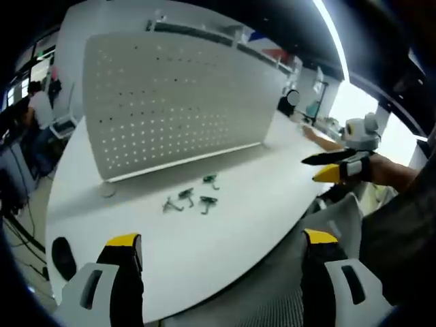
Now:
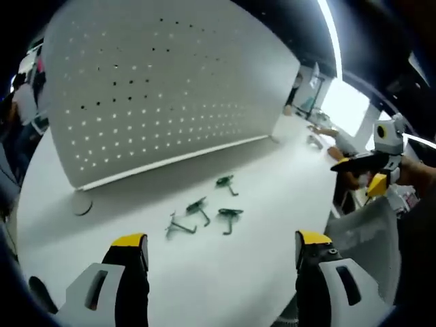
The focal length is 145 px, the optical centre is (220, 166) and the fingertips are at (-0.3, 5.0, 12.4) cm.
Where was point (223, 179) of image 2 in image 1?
[208, 177]
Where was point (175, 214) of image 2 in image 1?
[170, 198]
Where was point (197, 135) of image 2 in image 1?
[196, 144]
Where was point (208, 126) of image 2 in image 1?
[205, 137]
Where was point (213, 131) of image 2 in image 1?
[212, 140]
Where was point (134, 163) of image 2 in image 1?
[148, 165]
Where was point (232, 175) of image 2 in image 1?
[216, 175]
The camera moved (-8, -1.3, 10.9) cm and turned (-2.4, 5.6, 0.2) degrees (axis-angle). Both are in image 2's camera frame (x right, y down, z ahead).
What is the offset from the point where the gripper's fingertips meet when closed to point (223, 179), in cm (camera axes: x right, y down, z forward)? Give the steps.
In image 1: (208, 177)
Lens distortion: small
Without the rotation = (208, 177) rotated by (2.4, -5.6, -0.2) degrees = (194, 171)
Shift in x = 194 - 223 = -29 px
Pixels from centre = 194 - 220 = -26 px
Depth = (focal length * move right - pixels from centre * move ahead) / shift = (145 * (-8) - (-26) * 10.9) / (-29) = (-1160 - (-283.4)) / (-29) = -876.6 / (-29) = 30.2 cm
Right of the camera ≈ 0.8 cm
Down from the camera ≈ 2.7 cm
Offset = (right, down, depth) - fingertips = (0.8, 2.7, 30.2) - (-0.3, 5.0, 12.4) = (1.1, -2.3, 17.8) cm
Would closing now pinch that exact spot? no
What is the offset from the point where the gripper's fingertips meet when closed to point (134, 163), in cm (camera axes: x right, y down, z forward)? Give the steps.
In image 1: (148, 165)
Lens distortion: too large to triangulate
Estimated depth ≈ 24.8 cm
Right of the camera ≈ -16.7 cm
Down from the camera ≈ -0.6 cm
Offset = (right, down, depth) - fingertips = (-16.7, -0.6, 24.8) - (-0.3, 5.0, 12.4) = (-16.4, -5.6, 12.4) cm
Would closing now pinch that exact spot? no
